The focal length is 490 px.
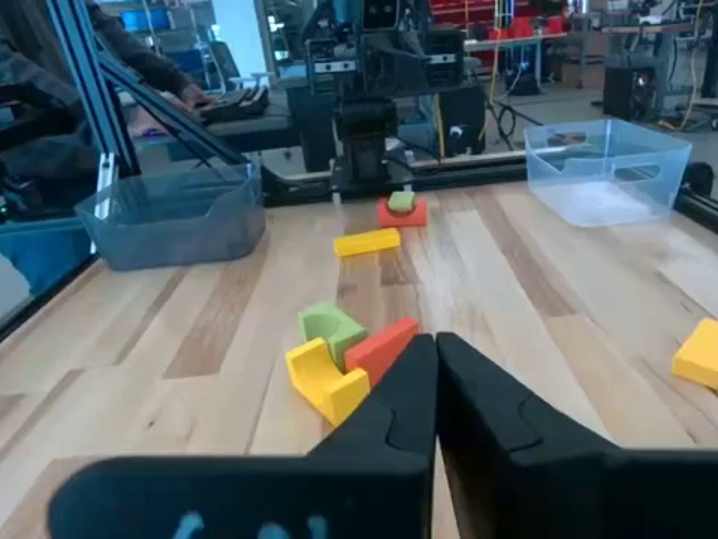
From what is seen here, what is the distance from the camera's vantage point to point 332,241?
60.1 centimetres

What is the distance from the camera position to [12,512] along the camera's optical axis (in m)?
0.29

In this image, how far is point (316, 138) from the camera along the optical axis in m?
1.10

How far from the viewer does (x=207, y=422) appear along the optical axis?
338 mm

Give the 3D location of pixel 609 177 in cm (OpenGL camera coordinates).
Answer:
(27.4, 10.1, -51.6)

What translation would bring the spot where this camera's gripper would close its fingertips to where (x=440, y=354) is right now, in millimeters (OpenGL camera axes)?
(-1, 4, 16)

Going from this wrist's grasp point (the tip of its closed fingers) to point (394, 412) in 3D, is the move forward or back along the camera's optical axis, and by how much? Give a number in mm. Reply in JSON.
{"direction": "back", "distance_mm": 40}

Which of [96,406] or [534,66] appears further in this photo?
[534,66]

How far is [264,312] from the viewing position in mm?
465

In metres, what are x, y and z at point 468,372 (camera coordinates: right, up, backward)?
(0.019, -0.018, -0.083)

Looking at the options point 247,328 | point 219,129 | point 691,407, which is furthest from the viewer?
point 219,129

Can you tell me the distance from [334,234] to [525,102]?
4.94 m

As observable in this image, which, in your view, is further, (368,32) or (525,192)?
(525,192)

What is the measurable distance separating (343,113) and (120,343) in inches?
16.04

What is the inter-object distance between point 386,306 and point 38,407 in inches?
11.25

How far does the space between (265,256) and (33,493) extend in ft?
1.09

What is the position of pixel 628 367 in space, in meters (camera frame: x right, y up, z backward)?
(0.189, -0.069, -0.328)

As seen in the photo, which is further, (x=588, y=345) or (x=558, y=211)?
(x=558, y=211)

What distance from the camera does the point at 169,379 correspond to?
38.8 cm

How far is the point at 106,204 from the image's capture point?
2.106ft

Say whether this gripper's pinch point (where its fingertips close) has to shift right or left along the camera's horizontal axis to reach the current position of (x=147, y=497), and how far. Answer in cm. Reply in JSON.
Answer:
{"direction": "left", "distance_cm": 3.3}

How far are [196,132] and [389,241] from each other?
34.9 cm

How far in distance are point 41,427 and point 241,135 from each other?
85.1cm

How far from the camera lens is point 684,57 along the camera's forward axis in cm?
433.2

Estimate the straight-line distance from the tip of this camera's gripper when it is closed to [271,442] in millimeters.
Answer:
236

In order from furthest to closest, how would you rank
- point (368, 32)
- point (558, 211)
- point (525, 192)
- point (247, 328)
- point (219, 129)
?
point (219, 129)
point (525, 192)
point (558, 211)
point (368, 32)
point (247, 328)

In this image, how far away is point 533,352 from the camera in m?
0.36
